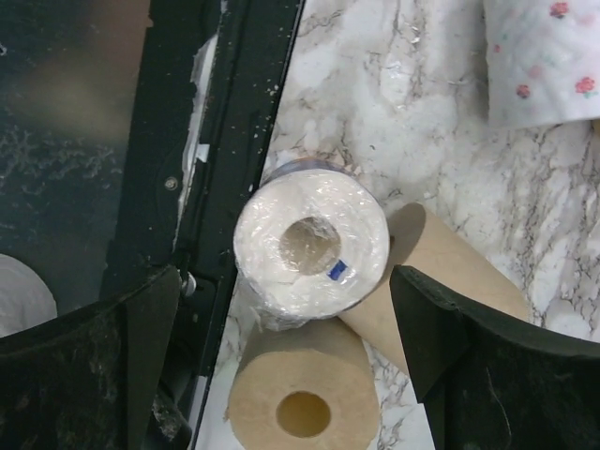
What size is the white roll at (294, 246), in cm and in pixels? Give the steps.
Physical span ~ 10.0 cm
Edge pixels: (241, 270), (381, 209)
Span in pixels = sqrt((381 - 241)**2 + (270 - 209)**2) = 153 px
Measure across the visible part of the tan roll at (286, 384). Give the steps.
Physical span ~ 10.2 cm
Edge pixels: (233, 384), (373, 384)
Span in pixels = 373 - 233 = 140 px
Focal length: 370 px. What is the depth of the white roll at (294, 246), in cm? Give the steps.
Distance = focal length * physical span / span in pixels = 370 * 10.0 / 153 = 24.2 cm
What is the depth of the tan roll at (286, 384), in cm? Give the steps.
Distance = focal length * physical span / span in pixels = 370 * 10.2 / 140 = 27.0 cm
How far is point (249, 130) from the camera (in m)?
0.334
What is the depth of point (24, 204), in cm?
35.4
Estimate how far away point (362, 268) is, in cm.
24.2
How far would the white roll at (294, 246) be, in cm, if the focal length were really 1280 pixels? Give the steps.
Distance = focal length * physical span / span in pixels = 1280 * 10.0 / 153 = 83.7 cm
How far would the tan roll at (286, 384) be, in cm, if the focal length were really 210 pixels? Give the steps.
Distance = focal length * physical span / span in pixels = 210 * 10.2 / 140 = 15.3 cm
